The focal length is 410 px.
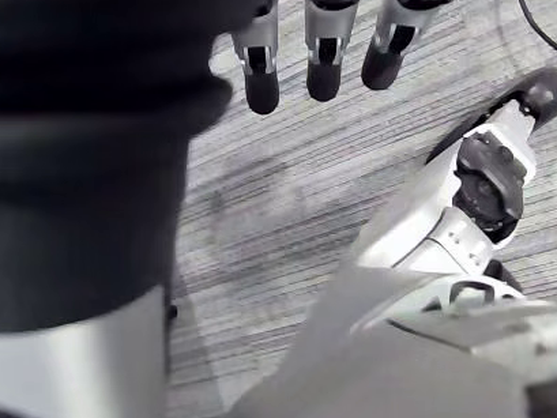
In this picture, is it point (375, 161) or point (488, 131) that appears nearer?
point (488, 131)

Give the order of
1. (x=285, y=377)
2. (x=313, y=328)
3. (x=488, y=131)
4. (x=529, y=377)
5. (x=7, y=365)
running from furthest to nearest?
(x=488, y=131) → (x=313, y=328) → (x=285, y=377) → (x=529, y=377) → (x=7, y=365)

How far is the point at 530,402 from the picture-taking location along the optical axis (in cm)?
10.9

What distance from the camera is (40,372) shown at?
6.4 cm

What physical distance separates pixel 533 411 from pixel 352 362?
0.058 metres

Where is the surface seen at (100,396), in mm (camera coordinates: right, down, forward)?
(-30, 31, 70)

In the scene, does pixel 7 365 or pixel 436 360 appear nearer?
pixel 7 365

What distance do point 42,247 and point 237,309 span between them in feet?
2.262

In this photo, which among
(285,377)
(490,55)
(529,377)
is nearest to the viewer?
(529,377)

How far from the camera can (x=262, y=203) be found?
0.683 meters

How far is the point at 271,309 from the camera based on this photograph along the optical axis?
27.45 inches

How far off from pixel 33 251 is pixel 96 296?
0.012m

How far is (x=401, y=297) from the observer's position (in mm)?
207

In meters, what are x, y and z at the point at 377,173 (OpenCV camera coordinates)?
(0.146, -0.053, 0.607)

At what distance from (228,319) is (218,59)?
0.449m

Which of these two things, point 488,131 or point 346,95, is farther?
point 346,95

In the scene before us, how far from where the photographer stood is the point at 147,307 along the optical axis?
0.073 metres

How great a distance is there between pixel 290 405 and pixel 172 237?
86 mm

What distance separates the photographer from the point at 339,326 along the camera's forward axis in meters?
0.210

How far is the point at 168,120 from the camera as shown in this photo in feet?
0.183

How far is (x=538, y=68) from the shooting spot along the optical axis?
511 millimetres

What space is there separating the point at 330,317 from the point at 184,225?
56.0 centimetres

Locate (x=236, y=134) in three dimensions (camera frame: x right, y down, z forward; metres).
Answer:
(-0.072, -0.127, 0.688)
